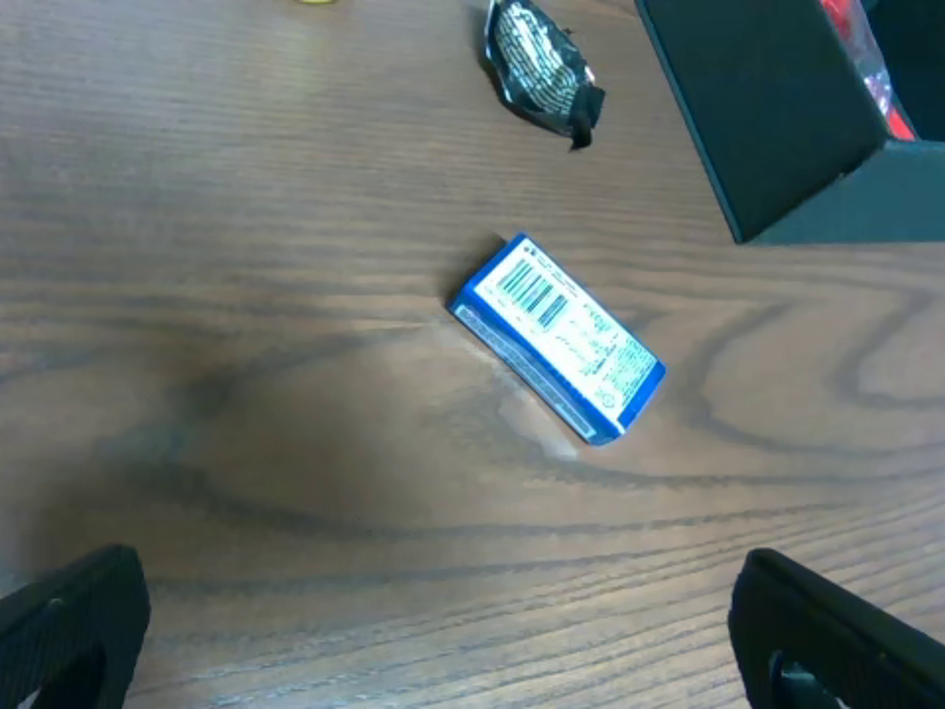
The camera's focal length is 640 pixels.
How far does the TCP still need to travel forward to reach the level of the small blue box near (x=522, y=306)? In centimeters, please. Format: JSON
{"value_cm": 14.1}
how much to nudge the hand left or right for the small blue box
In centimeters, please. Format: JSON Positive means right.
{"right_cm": 3.2}
